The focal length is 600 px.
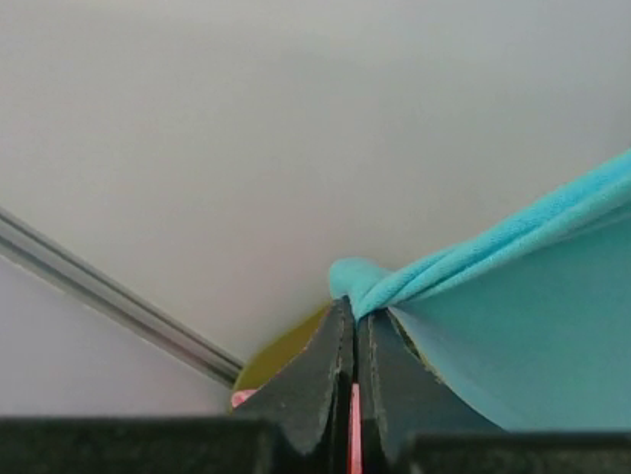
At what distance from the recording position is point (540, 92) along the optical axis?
0.72 meters

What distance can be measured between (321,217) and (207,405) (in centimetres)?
28.3

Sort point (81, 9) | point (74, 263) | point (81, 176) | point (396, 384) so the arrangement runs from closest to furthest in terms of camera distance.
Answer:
point (396, 384)
point (81, 9)
point (81, 176)
point (74, 263)

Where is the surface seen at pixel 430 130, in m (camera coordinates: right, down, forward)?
(0.140, -0.129, 0.721)

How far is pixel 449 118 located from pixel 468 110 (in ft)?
0.08

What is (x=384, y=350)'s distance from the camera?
103 millimetres

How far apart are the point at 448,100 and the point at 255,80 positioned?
0.753 ft

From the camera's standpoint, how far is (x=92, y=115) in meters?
0.63

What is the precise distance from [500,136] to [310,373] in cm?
71.2

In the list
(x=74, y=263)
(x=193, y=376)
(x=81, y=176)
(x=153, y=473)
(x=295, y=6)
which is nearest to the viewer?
(x=153, y=473)

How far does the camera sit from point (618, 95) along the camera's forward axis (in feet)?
2.46

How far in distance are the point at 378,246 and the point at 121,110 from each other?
0.36 metres

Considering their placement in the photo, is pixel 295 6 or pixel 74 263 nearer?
pixel 295 6

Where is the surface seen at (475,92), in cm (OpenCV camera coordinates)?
(19.3, -17.4, 70.6)

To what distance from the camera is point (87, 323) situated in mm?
697

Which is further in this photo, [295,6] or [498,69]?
[498,69]

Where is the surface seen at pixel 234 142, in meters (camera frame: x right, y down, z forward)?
(-0.089, -0.105, 0.678)

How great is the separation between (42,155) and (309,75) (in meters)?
0.29

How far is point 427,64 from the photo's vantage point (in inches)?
26.54

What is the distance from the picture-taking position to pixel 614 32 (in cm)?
70.0

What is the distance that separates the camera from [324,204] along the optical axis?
74.8 cm

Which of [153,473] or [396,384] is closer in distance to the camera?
[153,473]

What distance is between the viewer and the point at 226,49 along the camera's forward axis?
2.032 feet
